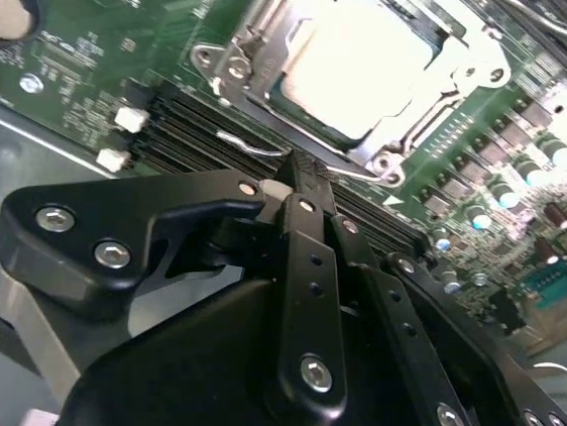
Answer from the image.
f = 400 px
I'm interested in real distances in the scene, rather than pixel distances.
The distance separating pixel 418,359 and pixel 59,118 is roughly 6.3 in.
The estimated depth of pixel 418,359 from the camera is 3.0 in.
The distance from the camera to pixel 502,164 comes out to 6.8 in.
